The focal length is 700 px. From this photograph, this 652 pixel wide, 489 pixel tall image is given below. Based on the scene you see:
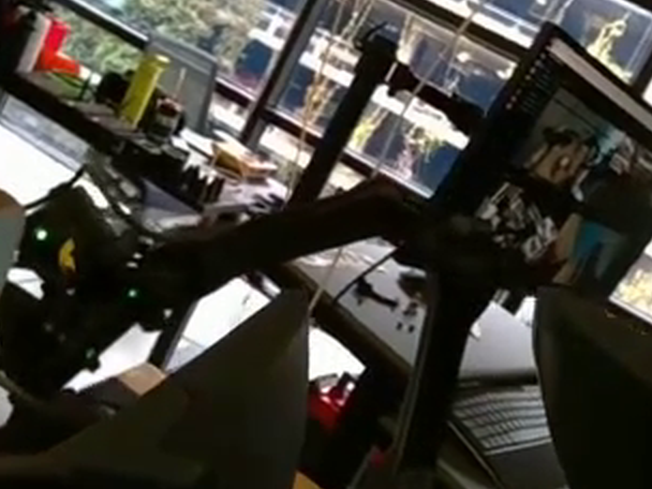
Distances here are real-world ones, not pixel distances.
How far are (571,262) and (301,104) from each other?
95.75 inches

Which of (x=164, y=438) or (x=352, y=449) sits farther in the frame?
(x=352, y=449)

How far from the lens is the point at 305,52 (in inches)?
132.65

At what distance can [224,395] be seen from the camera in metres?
0.071

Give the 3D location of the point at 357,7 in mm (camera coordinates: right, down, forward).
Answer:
(152, -1154, 3303)

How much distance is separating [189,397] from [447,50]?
131.98 inches

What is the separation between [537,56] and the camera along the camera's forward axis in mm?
834

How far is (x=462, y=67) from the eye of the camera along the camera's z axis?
3235 millimetres

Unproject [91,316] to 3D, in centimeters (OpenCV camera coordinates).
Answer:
(-18.9, 5.7, 57.2)

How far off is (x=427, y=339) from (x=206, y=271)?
20.1cm

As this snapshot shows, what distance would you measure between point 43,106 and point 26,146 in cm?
191.5

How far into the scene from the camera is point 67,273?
0.580m

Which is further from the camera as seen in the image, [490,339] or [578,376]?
[490,339]

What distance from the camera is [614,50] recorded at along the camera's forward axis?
3.038 meters

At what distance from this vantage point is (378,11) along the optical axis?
3.284m

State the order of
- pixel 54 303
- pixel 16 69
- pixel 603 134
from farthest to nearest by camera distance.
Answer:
pixel 16 69 > pixel 603 134 > pixel 54 303

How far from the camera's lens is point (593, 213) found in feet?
3.712

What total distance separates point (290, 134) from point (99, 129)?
1.642 metres

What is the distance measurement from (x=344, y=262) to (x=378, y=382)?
243 mm

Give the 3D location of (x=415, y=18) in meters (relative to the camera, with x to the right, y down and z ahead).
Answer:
(0.427, -1.086, 3.246)

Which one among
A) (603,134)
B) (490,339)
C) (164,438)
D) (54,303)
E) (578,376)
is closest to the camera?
(164,438)

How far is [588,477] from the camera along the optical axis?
0.087 meters

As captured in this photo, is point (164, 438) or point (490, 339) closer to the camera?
point (164, 438)
